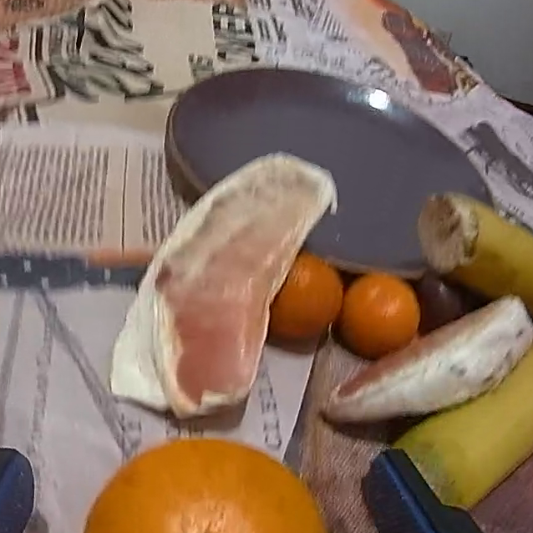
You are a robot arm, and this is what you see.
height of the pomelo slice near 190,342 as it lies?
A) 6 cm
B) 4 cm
B)
